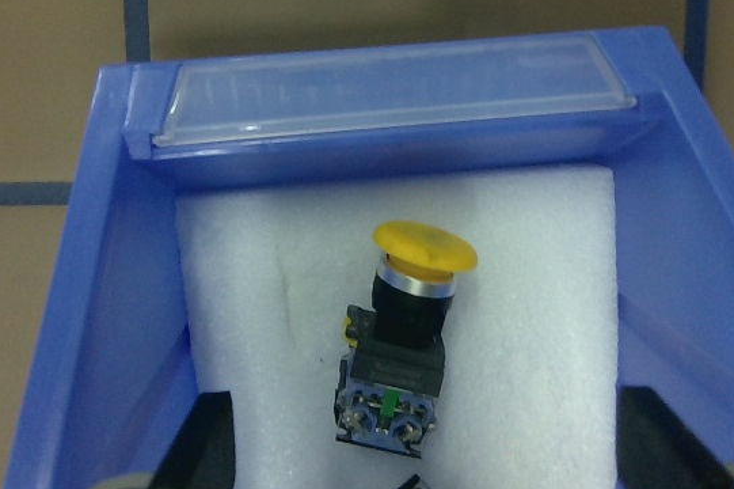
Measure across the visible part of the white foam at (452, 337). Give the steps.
Actual size ≈ 17.1 cm
Edges: (193, 344), (616, 333)
Apparent size = sqrt((616 - 193)^2 + (344 - 333)^2) = 423 px
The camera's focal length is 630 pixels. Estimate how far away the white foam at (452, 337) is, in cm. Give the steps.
Depth = focal length * actual size / apparent size = 630 * 17.1 / 423 = 25.5 cm
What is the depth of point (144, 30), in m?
0.260
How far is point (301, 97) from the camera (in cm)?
20.9
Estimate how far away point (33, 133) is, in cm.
26.3
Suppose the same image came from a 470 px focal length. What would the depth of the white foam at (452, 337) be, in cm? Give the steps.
Depth = focal length * actual size / apparent size = 470 * 17.1 / 423 = 19.0 cm
